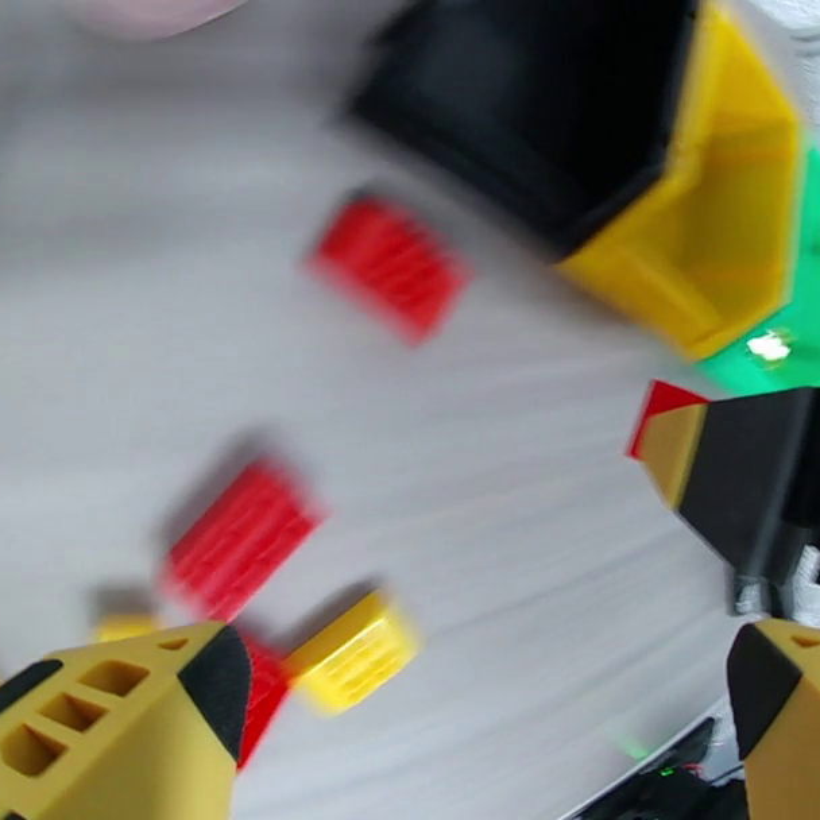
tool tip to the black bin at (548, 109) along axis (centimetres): 24
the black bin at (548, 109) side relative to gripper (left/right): right
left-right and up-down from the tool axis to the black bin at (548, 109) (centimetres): right by 4, up by 10
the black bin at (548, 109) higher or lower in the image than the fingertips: higher
